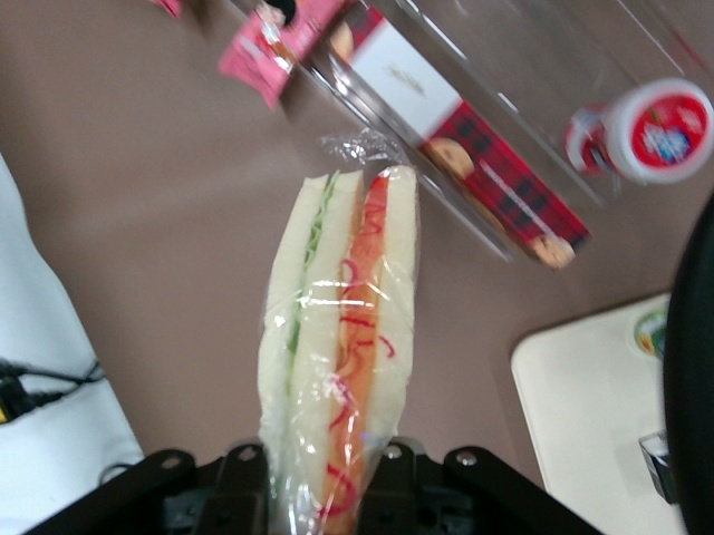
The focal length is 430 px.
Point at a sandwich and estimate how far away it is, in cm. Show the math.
Pixel: (338, 322)
Edge pixels: (260, 346), (412, 352)
Span in the image = √((412 - 260)² + (352 - 346)²) = 152 px
Physical span ≈ 4.3 cm
Distance from the camera = focal length · physical span / span in the image = 430 · 4.3 / 152 = 12.2 cm
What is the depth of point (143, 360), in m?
0.484
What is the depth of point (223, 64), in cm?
35.6
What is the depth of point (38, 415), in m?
0.489
